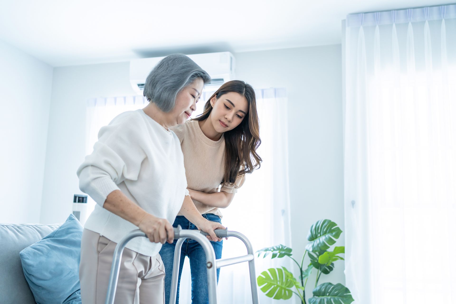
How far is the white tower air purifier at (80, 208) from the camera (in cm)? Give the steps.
Opposite edges: (84, 194), (82, 225)
True size: about 23.8 cm
Apparent size = sqrt((84 - 82)^2 + (225 - 194)^2) = 31 px
Focal length: about 370 px
Distance from the camera = focal length * true size / apparent size = 370 * 23.8 / 31 = 284.1 cm
